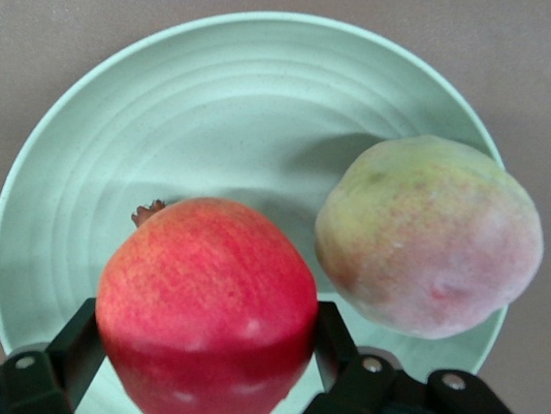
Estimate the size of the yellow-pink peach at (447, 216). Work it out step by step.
True size ≈ 7.4 cm
Edge pixels: (362, 313), (495, 162)
Size in the image = √((495 - 362)² + (313 - 162)²) = 201 px
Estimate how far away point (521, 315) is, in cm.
20.8
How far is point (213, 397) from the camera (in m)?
0.12
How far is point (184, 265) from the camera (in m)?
0.12
